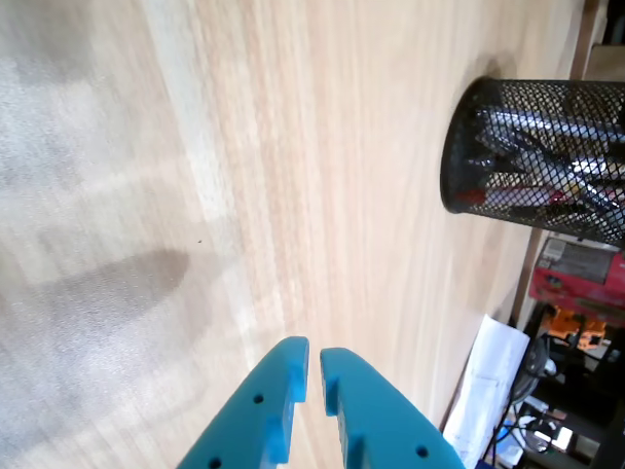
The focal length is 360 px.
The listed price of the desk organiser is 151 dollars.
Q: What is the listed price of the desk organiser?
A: 151 dollars
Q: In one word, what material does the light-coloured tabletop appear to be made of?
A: Wood
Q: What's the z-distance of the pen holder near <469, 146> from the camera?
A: About 11.2 inches.
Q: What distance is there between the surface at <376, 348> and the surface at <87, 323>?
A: About 8.6 inches.
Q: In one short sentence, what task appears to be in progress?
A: A blue gripper is positioned over a table with its jaws empty, and no specific task is evident.
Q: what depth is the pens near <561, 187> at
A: About 10.3 inches.
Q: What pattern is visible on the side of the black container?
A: A mesh grid pattern
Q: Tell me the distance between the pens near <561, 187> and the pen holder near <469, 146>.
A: About 2.6 inches.
